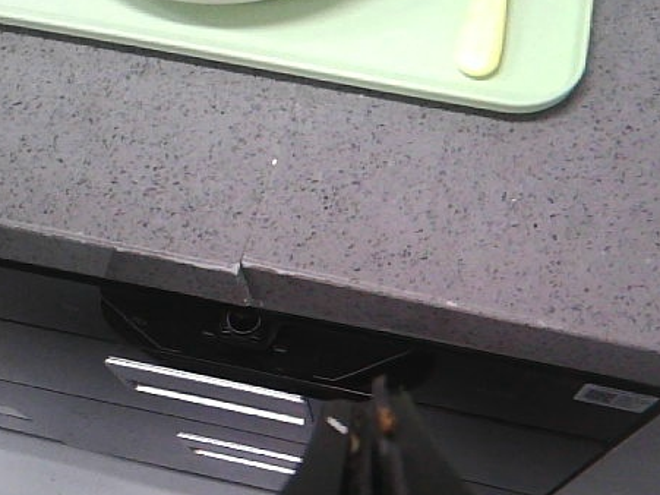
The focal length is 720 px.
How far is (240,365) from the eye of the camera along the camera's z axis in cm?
52.4

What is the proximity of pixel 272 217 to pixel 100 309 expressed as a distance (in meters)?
0.204

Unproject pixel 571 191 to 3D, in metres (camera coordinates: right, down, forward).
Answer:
(0.114, -0.027, 0.337)

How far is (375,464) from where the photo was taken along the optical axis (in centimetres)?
9.2

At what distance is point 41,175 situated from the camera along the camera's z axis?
0.355m

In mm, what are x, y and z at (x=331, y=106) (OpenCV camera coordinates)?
(1, -72, 368)

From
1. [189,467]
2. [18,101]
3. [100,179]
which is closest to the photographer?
[100,179]

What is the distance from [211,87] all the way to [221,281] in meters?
0.108

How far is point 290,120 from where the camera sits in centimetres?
36.5

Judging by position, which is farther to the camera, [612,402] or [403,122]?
[612,402]

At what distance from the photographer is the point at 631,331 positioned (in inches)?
11.91

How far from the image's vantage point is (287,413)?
617mm

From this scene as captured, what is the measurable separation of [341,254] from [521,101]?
11.5 cm

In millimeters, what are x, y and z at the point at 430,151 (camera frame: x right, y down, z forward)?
(49, -47, 351)

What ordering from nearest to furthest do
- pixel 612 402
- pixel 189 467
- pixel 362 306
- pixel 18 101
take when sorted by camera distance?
pixel 362 306
pixel 18 101
pixel 612 402
pixel 189 467

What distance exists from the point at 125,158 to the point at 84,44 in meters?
0.081

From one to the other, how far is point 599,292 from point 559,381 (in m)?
0.119

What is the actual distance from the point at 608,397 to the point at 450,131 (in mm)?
193

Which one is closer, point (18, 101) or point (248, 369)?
point (18, 101)

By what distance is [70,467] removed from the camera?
1115 millimetres

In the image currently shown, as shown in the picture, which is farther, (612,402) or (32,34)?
(612,402)

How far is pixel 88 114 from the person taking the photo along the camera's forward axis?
14.64 inches

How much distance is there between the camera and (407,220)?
33.4cm
